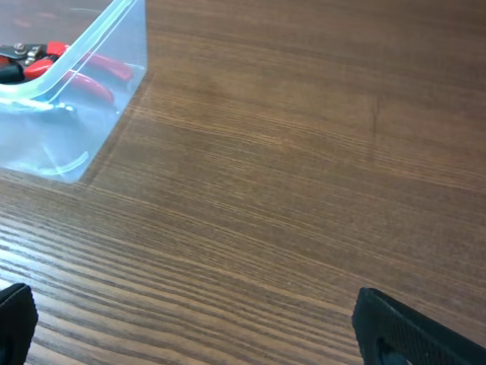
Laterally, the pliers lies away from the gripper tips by 18 cm to the left.
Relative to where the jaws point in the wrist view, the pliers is 4 cm up.
